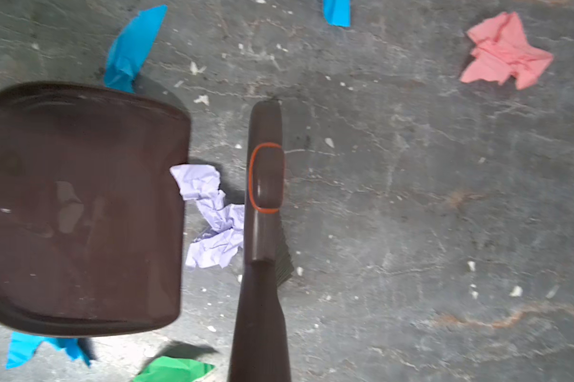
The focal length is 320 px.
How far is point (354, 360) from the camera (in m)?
0.278
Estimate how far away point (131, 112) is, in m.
0.250
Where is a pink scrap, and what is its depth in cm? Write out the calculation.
Pixel: (505, 55)
Edge pixels: (476, 45), (552, 55)
Span in the image = sqrt((552 - 476)**2 + (55 - 45)**2) = 77 px
Physical span ~ 6.4 cm
Distance = focal length * physical span / span in the image = 320 * 6.4 / 77 = 26.6 cm
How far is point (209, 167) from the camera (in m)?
0.263
